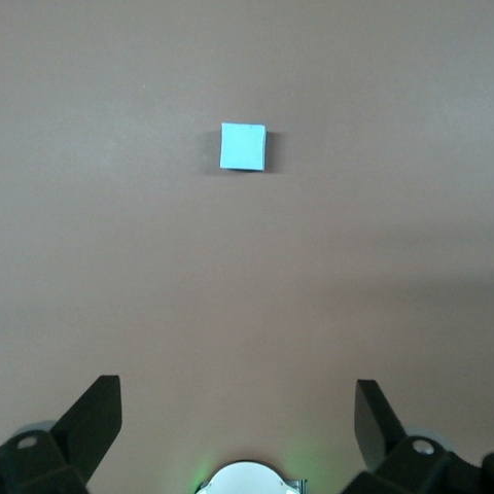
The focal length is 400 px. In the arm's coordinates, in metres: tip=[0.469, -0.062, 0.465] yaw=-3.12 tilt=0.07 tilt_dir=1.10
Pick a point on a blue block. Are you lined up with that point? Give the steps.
Blue block: at (243, 139)
Where the gripper would land: (267, 245)
Error right in the image: about -0.029 m
Error up in the image: about 0.156 m
Image right, in the arm's axes = (cos(yaw), sin(yaw)) = (cos(-3.12), sin(-3.12)) = (-1.000, -0.022)
Image up, in the arm's axes = (-sin(yaw), cos(yaw)) = (0.022, -1.000)
Move = error right * image right + error up * image up = -0.029 * (-1.000, -0.022) + 0.156 * (0.022, -1.000) = (0.032, -0.155) m
Target = tip + move = (0.469, -0.062) + (0.032, -0.155) = (0.501, -0.217) m
Distance to move = sqrt(0.032^2 + (-0.155)^2) = 0.158 m
Lined up (within 0.02 m)? 0.158 >= 0.02, so no
